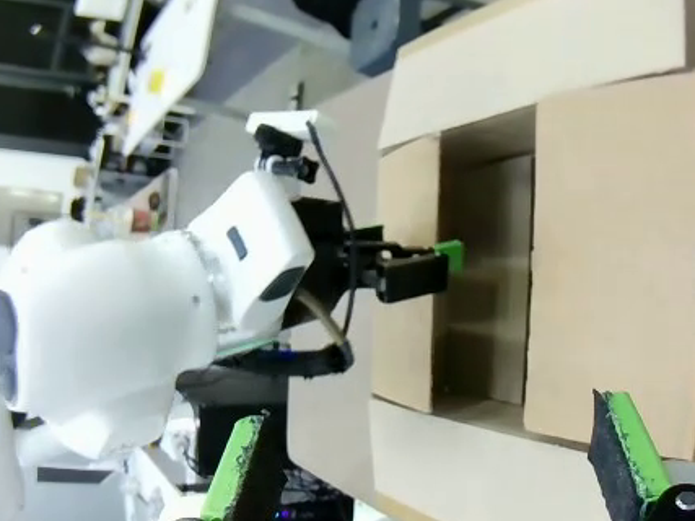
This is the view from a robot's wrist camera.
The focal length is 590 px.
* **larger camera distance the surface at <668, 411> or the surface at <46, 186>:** the surface at <46, 186>
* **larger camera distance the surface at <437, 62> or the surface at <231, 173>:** the surface at <231, 173>
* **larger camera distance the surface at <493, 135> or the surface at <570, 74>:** the surface at <493, 135>
